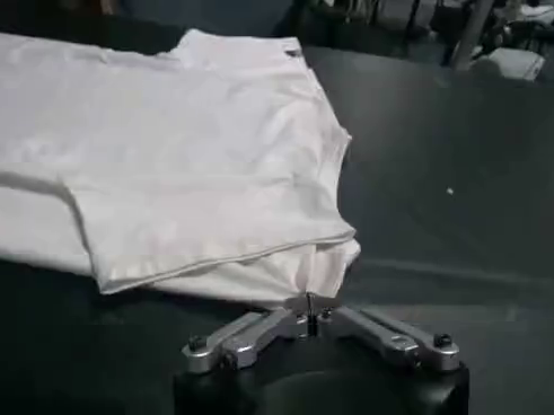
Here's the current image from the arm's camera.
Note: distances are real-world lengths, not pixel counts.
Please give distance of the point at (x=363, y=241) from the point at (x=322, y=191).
5.5 cm

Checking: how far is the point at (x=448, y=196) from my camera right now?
34.6 cm

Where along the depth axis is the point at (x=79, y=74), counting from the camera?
44.1 cm

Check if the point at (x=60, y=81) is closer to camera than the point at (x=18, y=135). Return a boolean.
false

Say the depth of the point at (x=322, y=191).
31.1 cm

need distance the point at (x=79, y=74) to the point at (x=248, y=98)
20.4 cm

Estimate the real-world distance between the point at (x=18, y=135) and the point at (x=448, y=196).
40.5 cm

